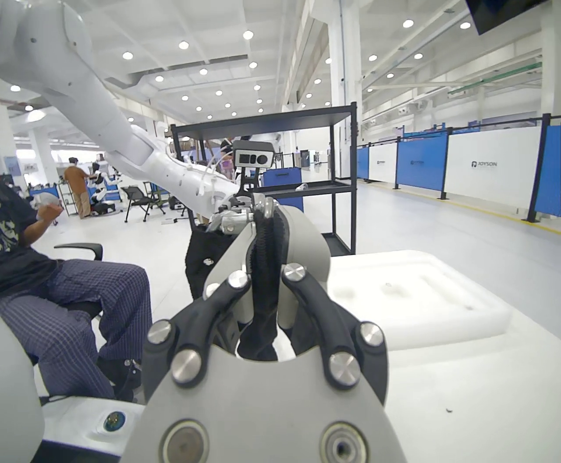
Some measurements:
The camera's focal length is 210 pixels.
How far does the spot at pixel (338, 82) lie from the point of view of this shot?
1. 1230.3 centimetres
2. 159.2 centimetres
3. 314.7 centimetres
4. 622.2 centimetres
3.
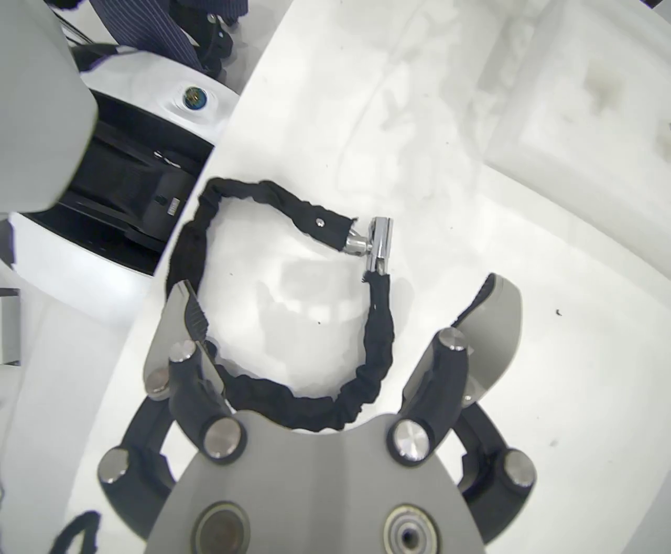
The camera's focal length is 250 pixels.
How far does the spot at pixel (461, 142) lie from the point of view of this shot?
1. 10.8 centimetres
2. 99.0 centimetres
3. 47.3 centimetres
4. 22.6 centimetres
4.
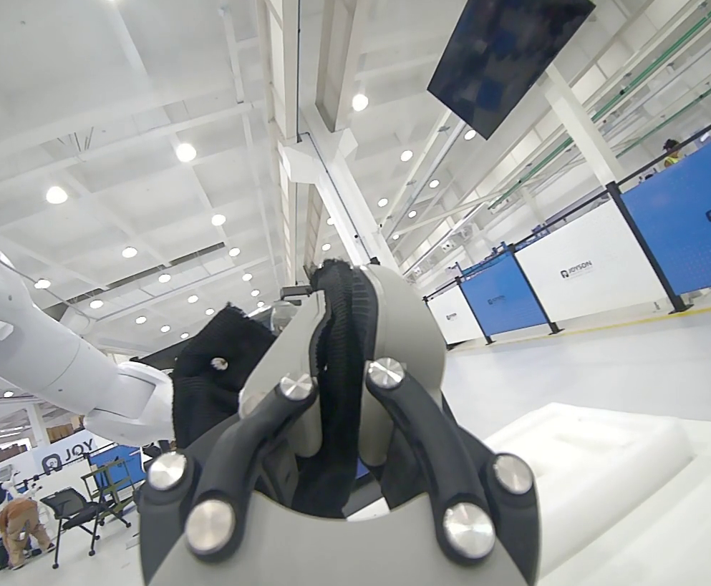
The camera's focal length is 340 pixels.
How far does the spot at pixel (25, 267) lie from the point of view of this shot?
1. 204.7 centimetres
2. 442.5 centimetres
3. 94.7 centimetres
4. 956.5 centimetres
2.
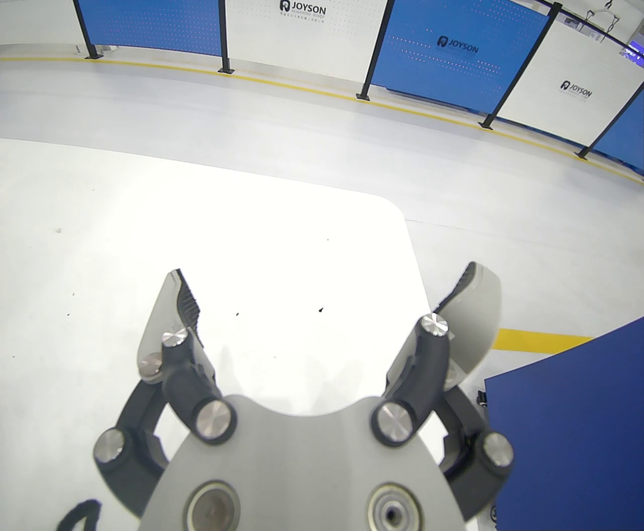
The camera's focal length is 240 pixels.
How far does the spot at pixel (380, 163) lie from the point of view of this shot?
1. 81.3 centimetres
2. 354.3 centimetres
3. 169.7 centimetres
3.
